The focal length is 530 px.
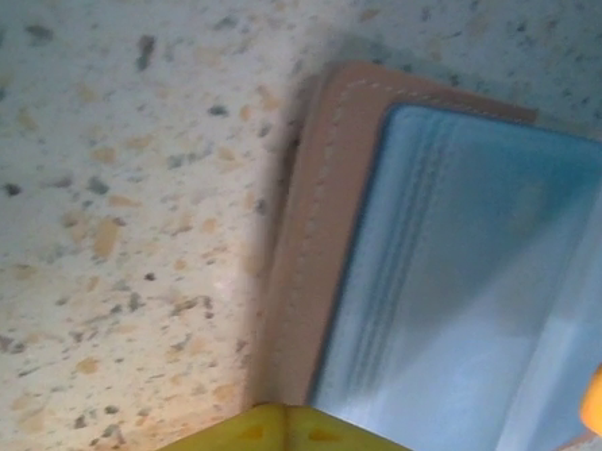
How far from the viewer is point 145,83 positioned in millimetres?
66

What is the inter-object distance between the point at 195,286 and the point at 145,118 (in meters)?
0.027

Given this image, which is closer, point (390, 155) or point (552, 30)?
point (390, 155)

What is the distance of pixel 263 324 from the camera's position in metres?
0.089

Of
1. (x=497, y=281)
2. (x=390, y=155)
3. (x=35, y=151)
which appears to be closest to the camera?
(x=35, y=151)

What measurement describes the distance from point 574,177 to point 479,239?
2.9cm

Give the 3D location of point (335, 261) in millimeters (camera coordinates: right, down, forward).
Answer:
(5, 6, 85)

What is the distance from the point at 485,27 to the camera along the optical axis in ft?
0.325

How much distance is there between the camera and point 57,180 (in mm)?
64

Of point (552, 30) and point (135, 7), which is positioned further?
point (552, 30)

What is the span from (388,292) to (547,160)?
0.042m

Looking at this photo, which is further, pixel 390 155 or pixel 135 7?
pixel 390 155

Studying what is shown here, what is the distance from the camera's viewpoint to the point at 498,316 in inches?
4.49

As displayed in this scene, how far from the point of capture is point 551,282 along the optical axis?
0.405 feet

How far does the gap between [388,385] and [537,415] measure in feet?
0.234

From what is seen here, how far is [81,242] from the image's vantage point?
6.8 cm

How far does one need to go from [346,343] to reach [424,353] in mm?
20

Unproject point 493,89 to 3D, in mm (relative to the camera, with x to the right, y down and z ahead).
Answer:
(38, -27, 107)

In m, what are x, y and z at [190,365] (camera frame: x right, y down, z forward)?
(-0.018, 0.023, 0.086)

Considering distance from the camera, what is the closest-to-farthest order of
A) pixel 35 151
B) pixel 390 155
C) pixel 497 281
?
1. pixel 35 151
2. pixel 390 155
3. pixel 497 281

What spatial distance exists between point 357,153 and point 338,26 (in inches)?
0.76

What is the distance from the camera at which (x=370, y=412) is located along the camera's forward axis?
10.1 centimetres

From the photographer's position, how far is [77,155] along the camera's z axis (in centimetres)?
6.4
